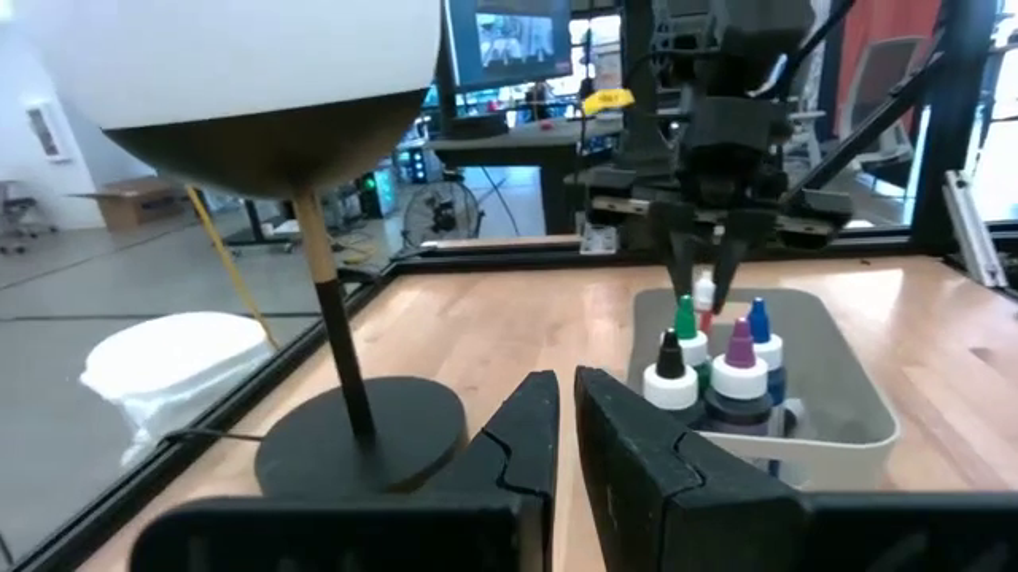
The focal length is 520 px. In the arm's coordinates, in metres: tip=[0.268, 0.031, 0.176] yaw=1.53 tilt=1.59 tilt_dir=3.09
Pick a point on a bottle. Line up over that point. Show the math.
Bottle: pixel (670, 383)
Going straight down, the gripper lands: below the picture
Gap right in the picture ~ 0.063 m
Gap up in the picture ~ 0.139 m
Picture right, in the arm's axes = (cos(yaw), sin(yaw)) = (cos(1.53), sin(1.53)) = (0.041, 0.999)
Picture up, in the arm's axes = (-sin(yaw), cos(yaw)) = (-0.999, 0.041)
Move = gap right * picture right + gap up * picture up = 0.063 * (0.041, 0.999) + 0.139 * (-0.999, 0.041) = (-0.136, 0.069) m
Goal = tip + move = (0.268, 0.031) + (-0.136, 0.069) = (0.132, 0.100) m
Length of the move = sqrt((-0.136)**2 + 0.069**2) = 0.153 m
Lined up before the move (within 0.02 m)? 0.153 >= 0.02, so no
